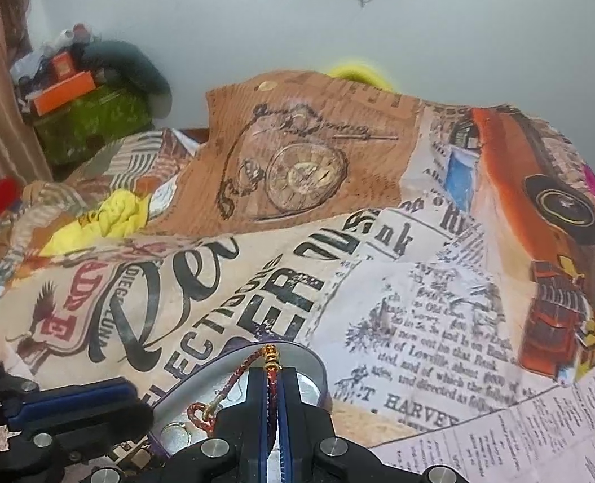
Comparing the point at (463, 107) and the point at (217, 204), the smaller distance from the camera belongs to the point at (217, 204).
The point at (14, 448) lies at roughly 70 mm from the camera.
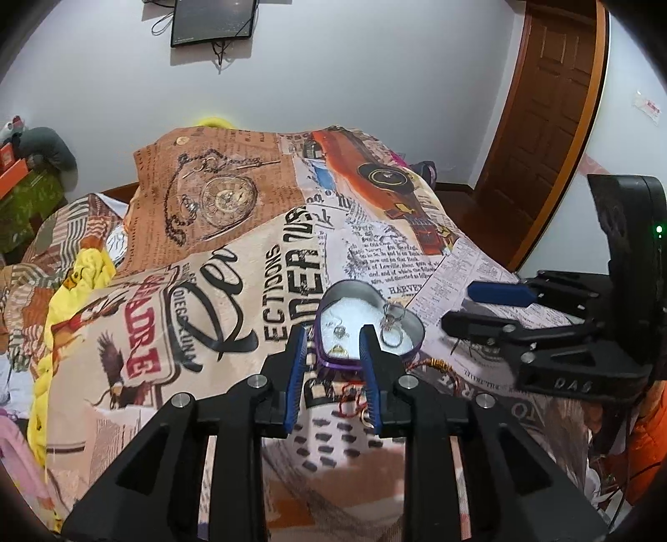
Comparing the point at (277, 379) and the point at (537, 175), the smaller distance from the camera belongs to the point at (277, 379).
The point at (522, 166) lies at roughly 1427 mm from the camera.
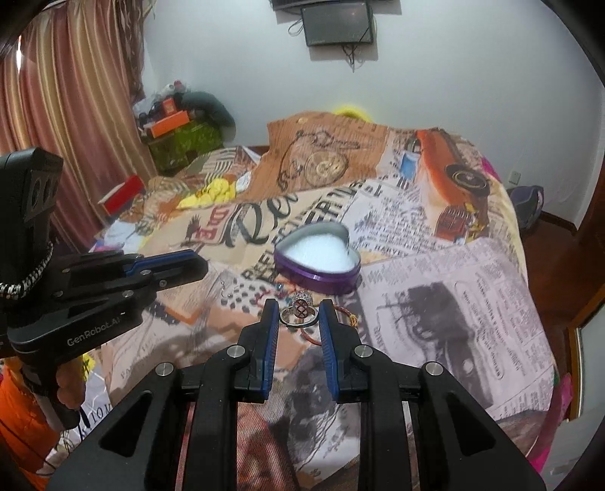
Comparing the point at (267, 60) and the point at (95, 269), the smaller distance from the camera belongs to the point at (95, 269).
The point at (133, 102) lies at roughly 1364 mm from the camera.
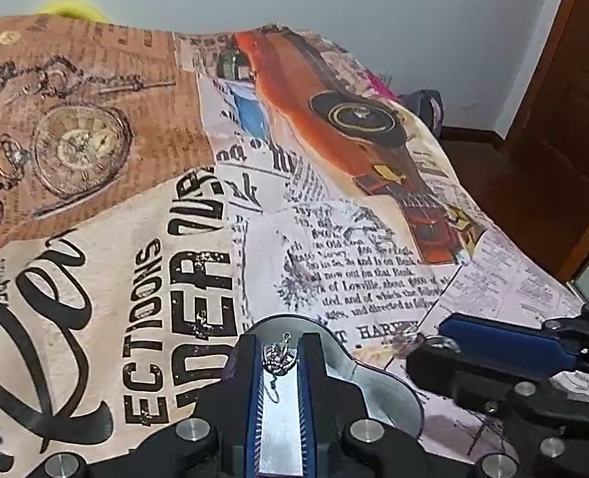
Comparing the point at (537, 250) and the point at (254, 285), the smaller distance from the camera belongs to the point at (254, 285).
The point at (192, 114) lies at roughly 490 mm from the camera.
